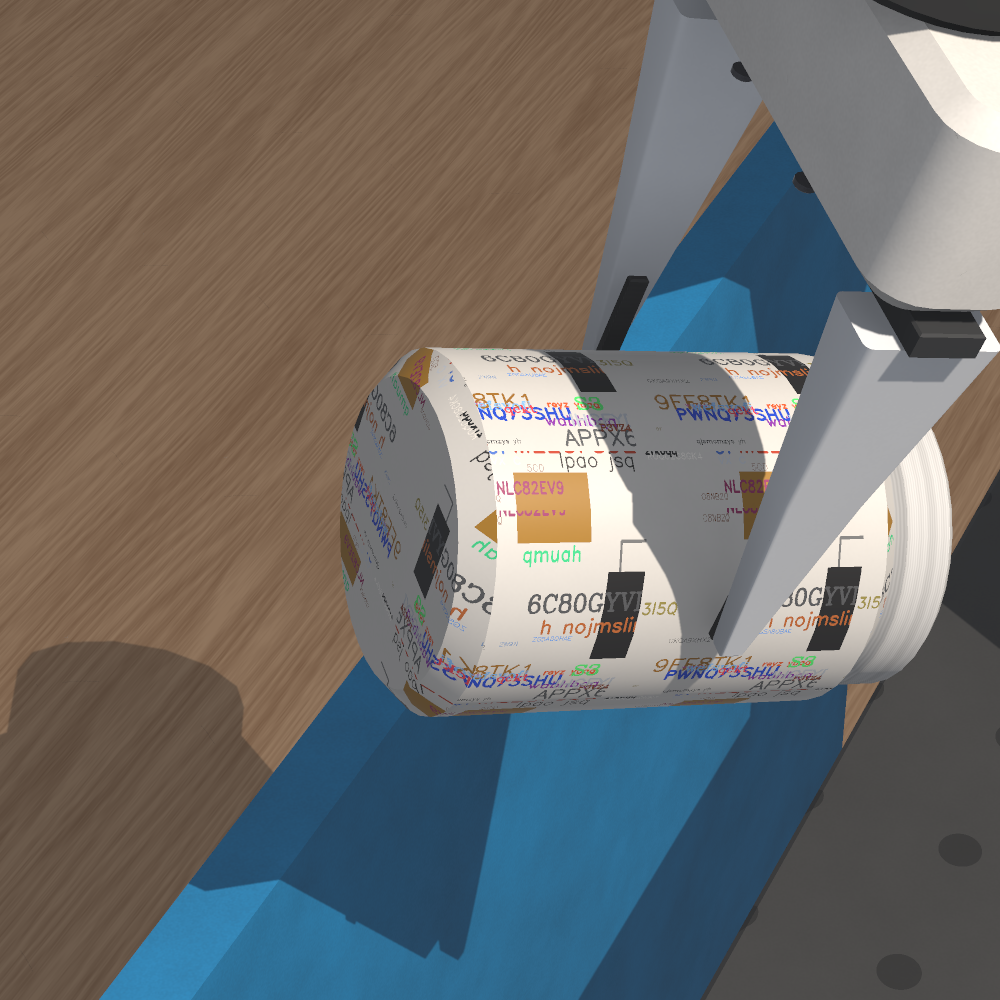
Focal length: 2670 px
**Question:** Distance of point [958, 299] from the lens? I need it in centimetres.
**Answer:** 48.0 cm.

**Question:** Where along the depth axis is the jar at [611, 535], counting from the camera? I need it in centimetres.
**Answer:** 55.0 cm.

**Question:** As seen in the photo, which lies farther from the camera: point [654, 713] or point [58, 822]?
**Answer:** Point [58, 822].

**Question:** How far off is point [201, 802] from whoever took this picture? I need it in centimetres.
**Answer:** 189.4 cm.

**Question:** Need the farther of point [726, 115] and point [351, 230] from the camera.
**Answer:** Point [351, 230].

